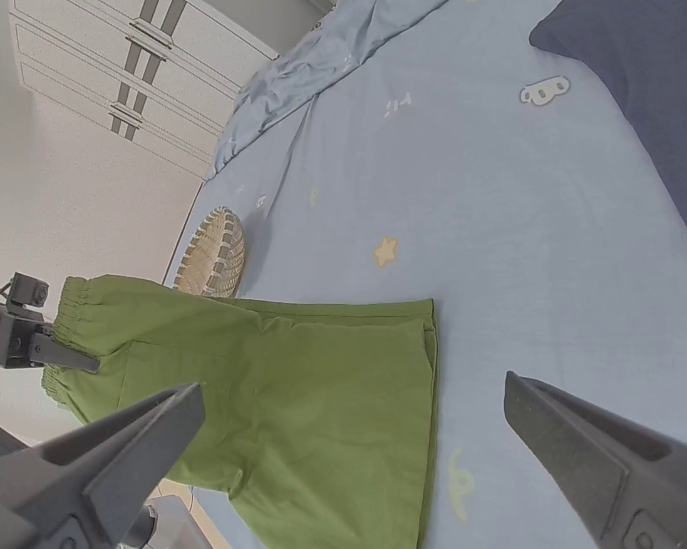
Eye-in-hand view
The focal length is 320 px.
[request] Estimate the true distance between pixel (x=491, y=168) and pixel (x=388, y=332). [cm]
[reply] Approximately 18.3 centimeters.
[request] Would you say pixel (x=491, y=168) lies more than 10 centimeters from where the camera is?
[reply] Yes.
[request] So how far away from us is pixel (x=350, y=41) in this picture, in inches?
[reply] Pixel (x=350, y=41) sits about 23.1 inches away.
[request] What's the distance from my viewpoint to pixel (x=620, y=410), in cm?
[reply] About 15.4 centimeters.
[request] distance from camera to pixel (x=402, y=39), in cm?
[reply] Looks like 49.8 centimeters.
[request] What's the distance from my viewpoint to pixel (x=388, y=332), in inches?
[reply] It's about 11.7 inches away.
